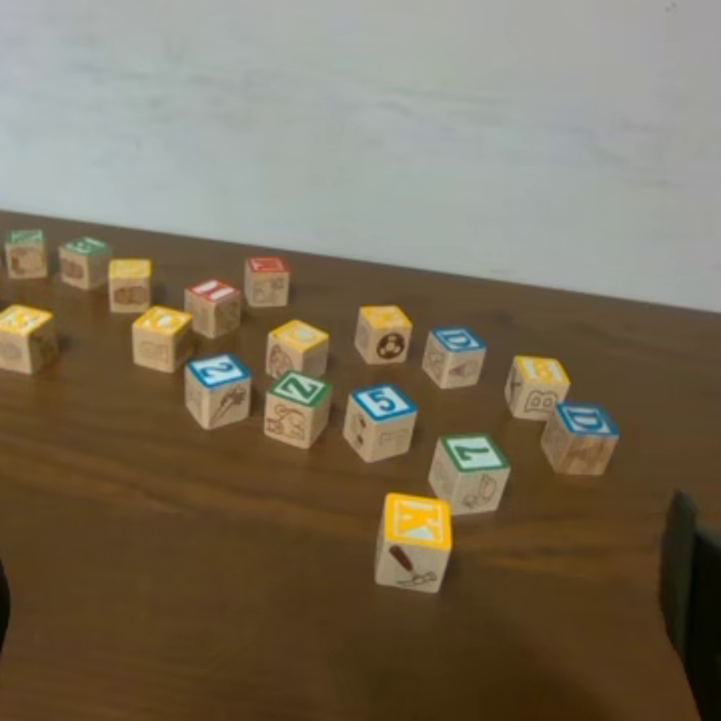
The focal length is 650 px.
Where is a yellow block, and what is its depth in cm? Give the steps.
Position in the image: (419, 527)
Opposite edges: (385, 516), (449, 525)
Span in the image = sqrt((449 - 385)^2 + (525 - 516)^2) = 65 px
Physical span ≈ 2.9 cm
Depth = focal length * physical span / span in the image = 650 * 2.9 / 65 = 29.0 cm
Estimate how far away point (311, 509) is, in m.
0.334
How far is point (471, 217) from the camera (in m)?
0.589
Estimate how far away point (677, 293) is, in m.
0.605
